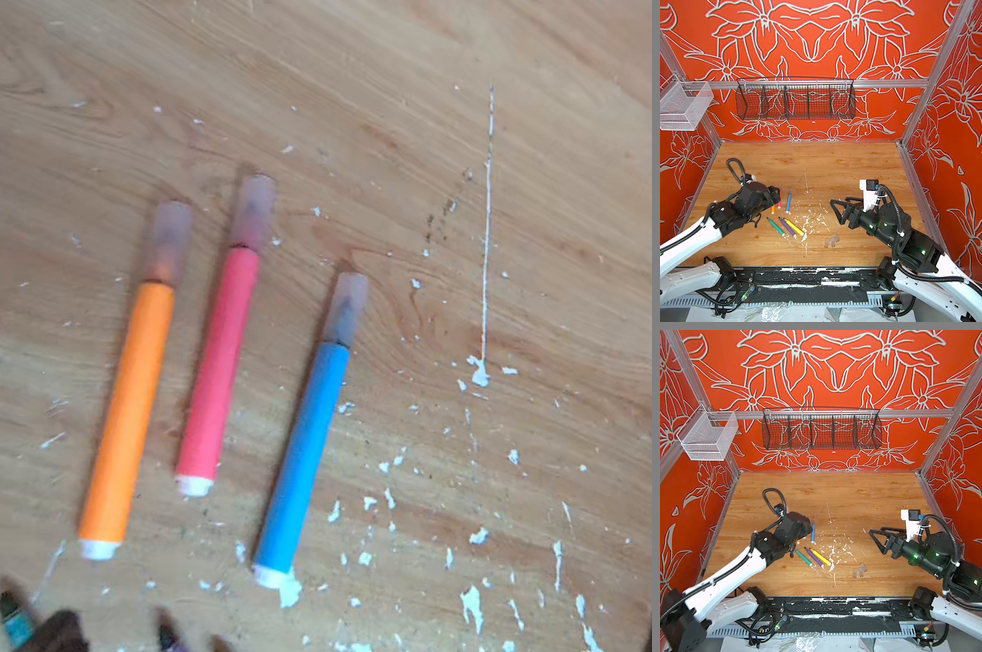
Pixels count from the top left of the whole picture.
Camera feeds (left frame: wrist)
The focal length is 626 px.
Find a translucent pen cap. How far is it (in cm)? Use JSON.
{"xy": [169, 244], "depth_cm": 26.7}
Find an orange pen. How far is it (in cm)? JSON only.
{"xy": [133, 415], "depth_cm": 24.2}
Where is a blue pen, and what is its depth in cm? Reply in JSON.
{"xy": [307, 454], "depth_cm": 26.9}
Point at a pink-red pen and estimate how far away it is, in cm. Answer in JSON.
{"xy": [218, 369], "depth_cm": 26.2}
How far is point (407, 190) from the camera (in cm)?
34.6
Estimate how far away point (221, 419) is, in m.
0.258
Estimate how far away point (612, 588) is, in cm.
34.4
